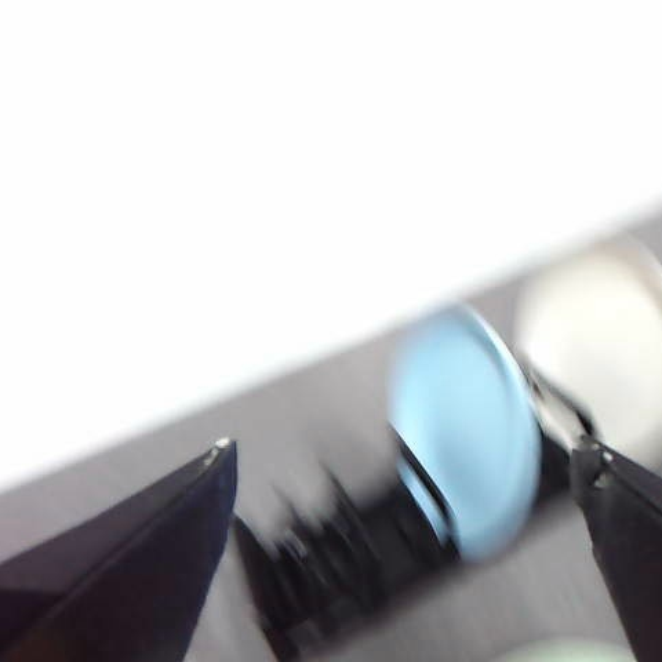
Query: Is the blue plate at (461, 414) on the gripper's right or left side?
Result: Right, that's it.
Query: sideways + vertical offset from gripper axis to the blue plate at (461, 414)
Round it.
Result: It's 2 in to the right and 8 in down.
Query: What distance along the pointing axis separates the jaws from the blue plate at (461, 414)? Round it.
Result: 16 in along the approach axis.
